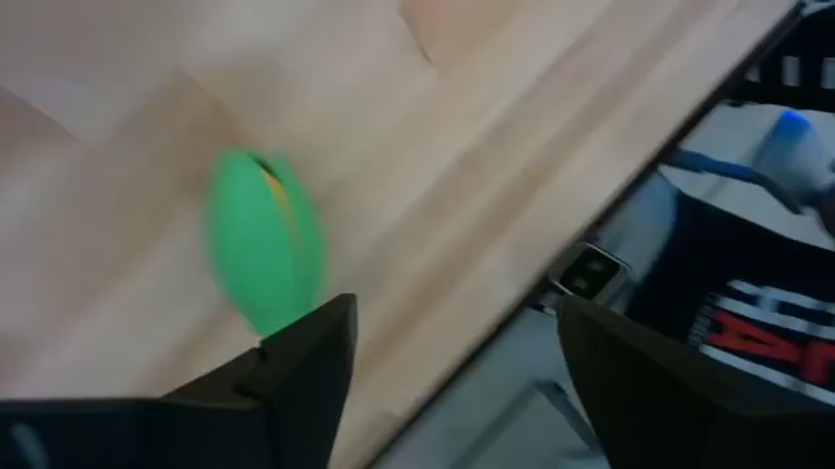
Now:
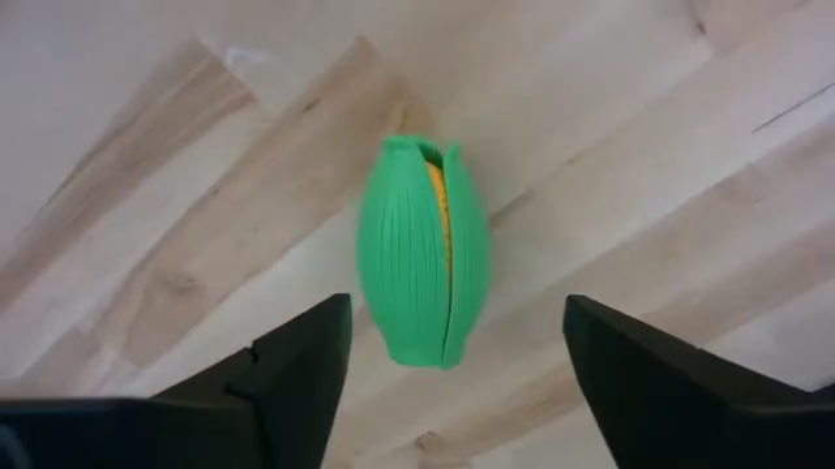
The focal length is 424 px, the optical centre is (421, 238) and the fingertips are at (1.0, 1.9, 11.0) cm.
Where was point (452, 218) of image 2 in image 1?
[294, 214]
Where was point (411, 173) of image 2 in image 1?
[255, 181]
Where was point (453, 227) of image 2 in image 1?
[295, 221]
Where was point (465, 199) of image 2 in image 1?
[298, 196]
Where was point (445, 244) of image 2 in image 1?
[292, 232]
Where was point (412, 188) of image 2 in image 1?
[257, 194]
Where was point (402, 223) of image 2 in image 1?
[255, 225]
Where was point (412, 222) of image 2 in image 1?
[264, 223]
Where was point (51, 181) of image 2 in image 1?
out of view
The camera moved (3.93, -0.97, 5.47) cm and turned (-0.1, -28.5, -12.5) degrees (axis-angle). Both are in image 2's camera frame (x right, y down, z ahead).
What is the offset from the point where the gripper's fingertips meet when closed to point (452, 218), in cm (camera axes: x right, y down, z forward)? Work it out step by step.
Same point in image 1: (294, 214)
Lens distortion: small
Corrected for the turn = (294, 214) rotated by (0.1, 28.5, 12.5) degrees = (516, 210)
Disparity in x = 516 - 452 = 64 px
Pixels from centre = 516 - 421 = 95 px
Depth = (focal length * move right - pixels from centre * move ahead) / disparity = (424 * 3.93 - 95 * 5.47) / 64 = (1666.32 - 519.65) / 64 = 1146.67 / 64 = 17.9 cm
Right of the camera = (x - centre x) * depth / focal length = (452 - 421) * 17.9 / 424 = 1.3 cm
Down from the camera = (y - centre y) * depth / focal length = (218 - 238) * 17.9 / 424 = -0.8 cm
Offset = (right, down, depth) - fingertips = (1.3, -0.8, 17.9) - (1.0, 1.9, 11.0) = (0.3, -2.7, 6.9) cm
Between the fingers? no
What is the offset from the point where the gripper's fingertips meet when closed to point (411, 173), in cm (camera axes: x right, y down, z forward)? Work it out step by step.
Same point in image 1: (255, 181)
Lens distortion: small
Corrected for the turn = (255, 181) rotated by (0.1, 28.5, 12.5) degrees = (488, 173)
Disparity in x = 488 - 411 = 77 px
Pixels from centre = 488 - 421 = 67 px
Depth = (focal length * move right - pixels from centre * move ahead) / disparity = (424 * 3.93 - 67 * 5.47) / 77 = (1666.32 - 366.49) / 77 = 1299.83 / 77 = 16.9 cm
Right of the camera = (x - centre x) * depth / focal length = (411 - 421) * 16.9 / 424 = -0.4 cm
Down from the camera = (y - centre y) * depth / focal length = (173 - 238) * 16.9 / 424 = -2.6 cm
Offset = (right, down, depth) - fingertips = (-0.4, -2.6, 16.9) - (1.0, 1.9, 11.0) = (-1.4, -4.5, 5.9) cm
Between the fingers? no
